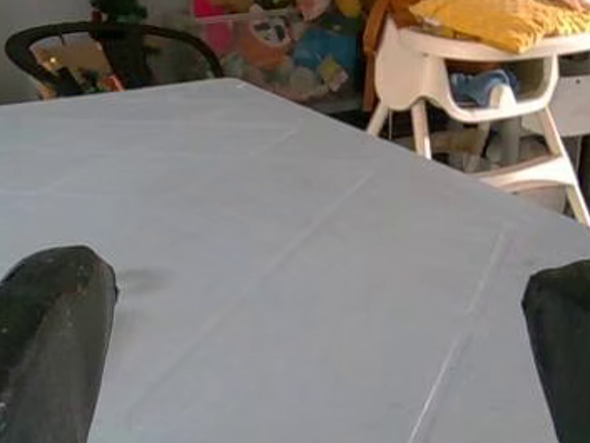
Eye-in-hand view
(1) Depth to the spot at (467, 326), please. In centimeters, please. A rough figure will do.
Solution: 34 centimeters
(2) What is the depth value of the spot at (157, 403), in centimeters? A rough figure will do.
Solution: 29 centimeters
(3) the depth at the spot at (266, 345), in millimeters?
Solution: 330 millimeters
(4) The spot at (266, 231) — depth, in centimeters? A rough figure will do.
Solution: 45 centimeters
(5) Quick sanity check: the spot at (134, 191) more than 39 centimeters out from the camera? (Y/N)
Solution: Y
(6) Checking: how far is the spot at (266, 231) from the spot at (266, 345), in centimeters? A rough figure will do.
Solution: 13 centimeters
